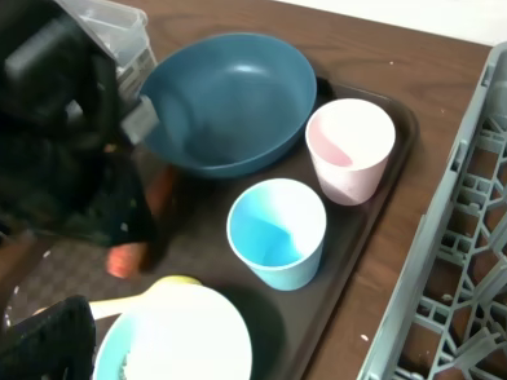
Would the cup be on the right or left hand side of a person looking over the camera's shoulder?
right
If you had to nudge the cup out of the gripper's reach, which direction, right or left, in the camera frame would you nudge it?
right
